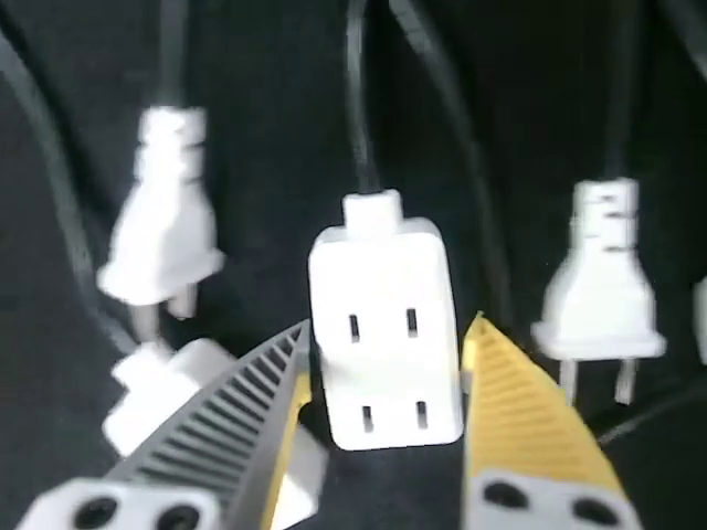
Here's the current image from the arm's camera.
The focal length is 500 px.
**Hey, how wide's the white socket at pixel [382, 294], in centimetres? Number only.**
3.2

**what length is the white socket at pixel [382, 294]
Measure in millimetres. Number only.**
59

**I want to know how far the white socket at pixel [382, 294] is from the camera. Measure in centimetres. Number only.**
11.0

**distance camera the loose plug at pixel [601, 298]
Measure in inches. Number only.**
4.1

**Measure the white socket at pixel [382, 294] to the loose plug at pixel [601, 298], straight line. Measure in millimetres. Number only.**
45

